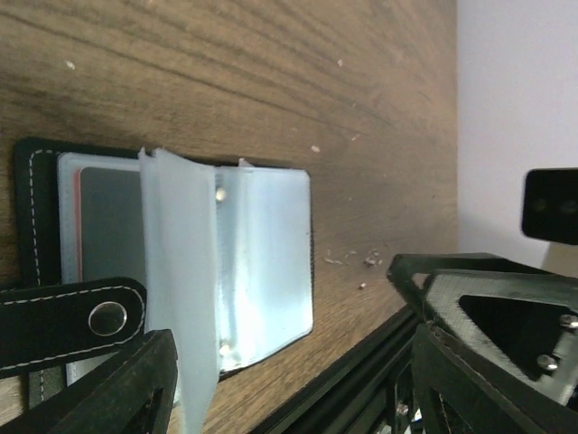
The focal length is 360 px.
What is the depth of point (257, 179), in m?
0.171
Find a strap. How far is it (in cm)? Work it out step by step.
Location: (59, 325)
Endpoints: (67, 285), (75, 360)
Size in pixels = √((75 - 67)² + (360 - 285)²) = 75 px
Real size ≈ 2.0 cm
Depth = focal length · real size / size in pixels = 360 · 2.0 / 75 = 9.6 cm
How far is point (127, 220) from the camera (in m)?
0.123
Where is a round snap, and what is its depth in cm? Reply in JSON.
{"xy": [107, 318], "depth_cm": 9.7}
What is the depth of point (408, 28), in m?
0.397
